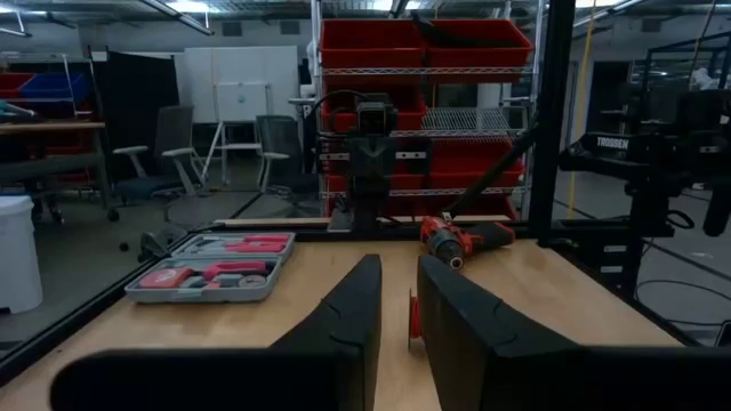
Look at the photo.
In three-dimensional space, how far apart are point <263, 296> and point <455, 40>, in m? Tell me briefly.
It's about 1.85 metres.
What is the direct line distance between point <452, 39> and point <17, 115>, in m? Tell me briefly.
Roughly 3.73 metres in a straight line.
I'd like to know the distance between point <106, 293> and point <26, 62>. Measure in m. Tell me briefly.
Best guess: 5.71 metres.
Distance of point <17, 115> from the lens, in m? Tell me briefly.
Looks like 3.20 metres.
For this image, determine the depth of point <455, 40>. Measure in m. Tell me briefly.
Roughly 1.95 metres from the viewpoint.
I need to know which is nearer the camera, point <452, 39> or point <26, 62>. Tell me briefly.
Should be point <452, 39>.
